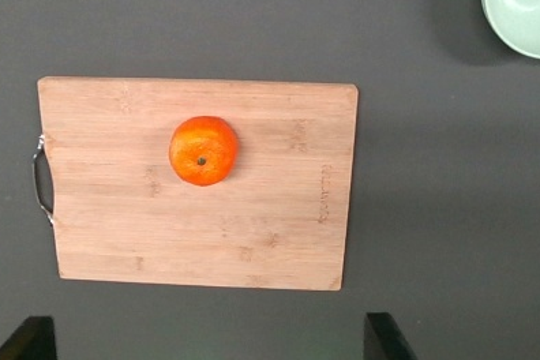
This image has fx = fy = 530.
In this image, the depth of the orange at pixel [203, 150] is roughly 20 in.
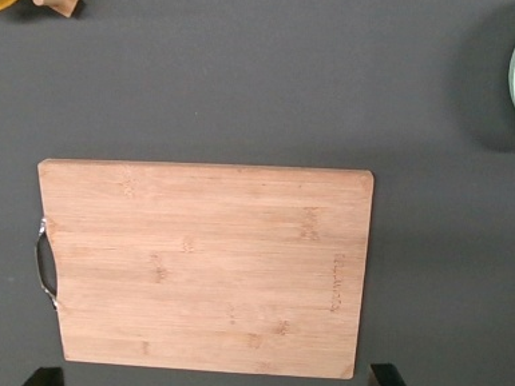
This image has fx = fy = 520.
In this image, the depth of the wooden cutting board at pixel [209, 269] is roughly 21 in.
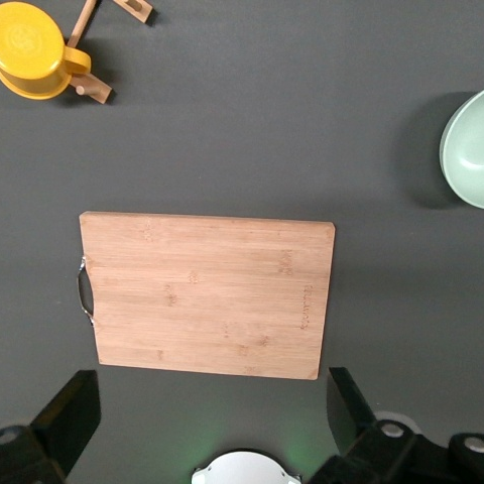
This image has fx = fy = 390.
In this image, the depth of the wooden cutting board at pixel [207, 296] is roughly 21 in.
